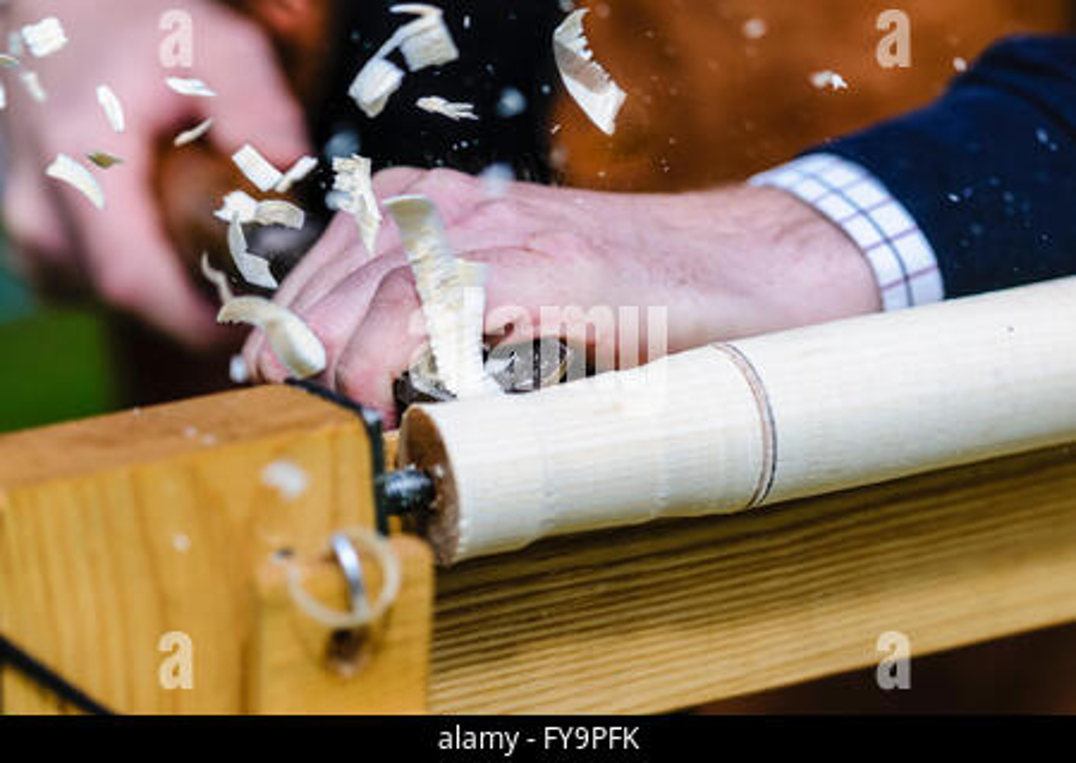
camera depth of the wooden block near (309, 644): 43.1cm.
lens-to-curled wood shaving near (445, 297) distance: 53.2cm.
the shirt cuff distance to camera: 65.4cm.
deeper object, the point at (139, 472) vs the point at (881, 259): The point at (881, 259).
